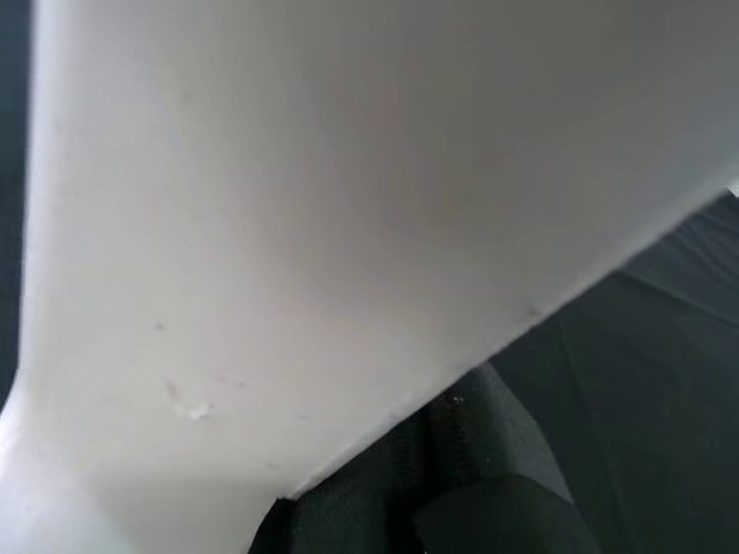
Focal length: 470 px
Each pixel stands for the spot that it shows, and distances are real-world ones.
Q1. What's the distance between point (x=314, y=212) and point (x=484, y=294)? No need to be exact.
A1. 24 mm

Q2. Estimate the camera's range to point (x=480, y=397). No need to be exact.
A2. 72 mm

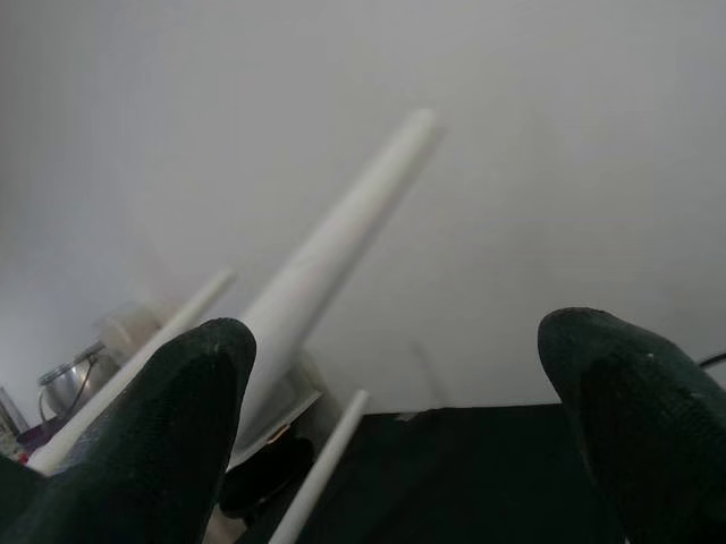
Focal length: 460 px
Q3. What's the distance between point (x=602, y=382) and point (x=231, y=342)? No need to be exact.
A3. 67 mm

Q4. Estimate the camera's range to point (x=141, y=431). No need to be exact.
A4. 63 mm

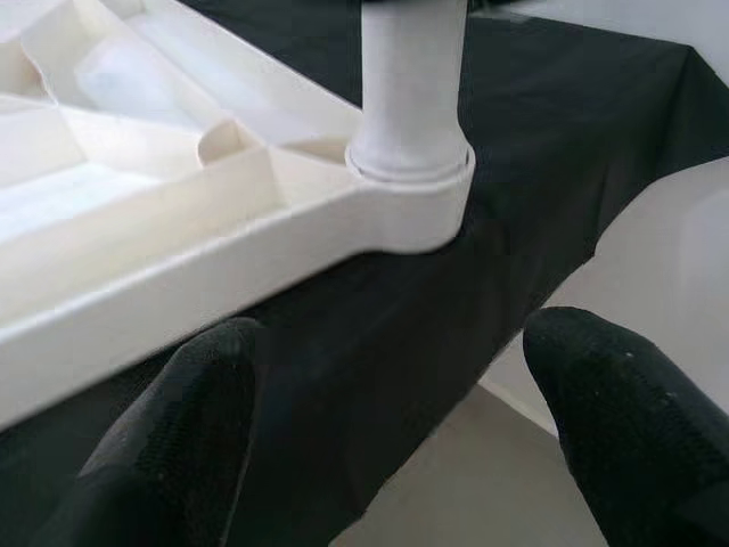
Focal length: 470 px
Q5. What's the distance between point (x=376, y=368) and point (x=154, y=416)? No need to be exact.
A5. 124 mm

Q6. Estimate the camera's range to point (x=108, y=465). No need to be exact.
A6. 59 mm

